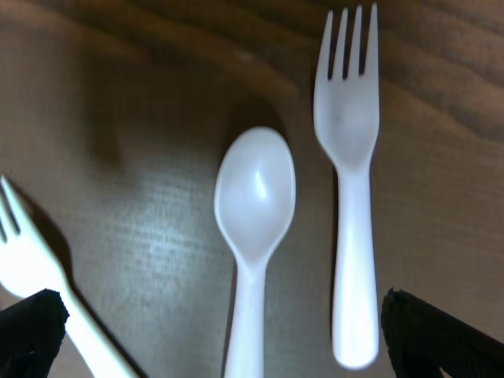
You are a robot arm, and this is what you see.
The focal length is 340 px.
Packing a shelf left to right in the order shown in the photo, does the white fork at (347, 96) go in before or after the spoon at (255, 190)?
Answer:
after
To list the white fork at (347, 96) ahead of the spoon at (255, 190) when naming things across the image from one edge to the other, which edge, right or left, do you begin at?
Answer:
right
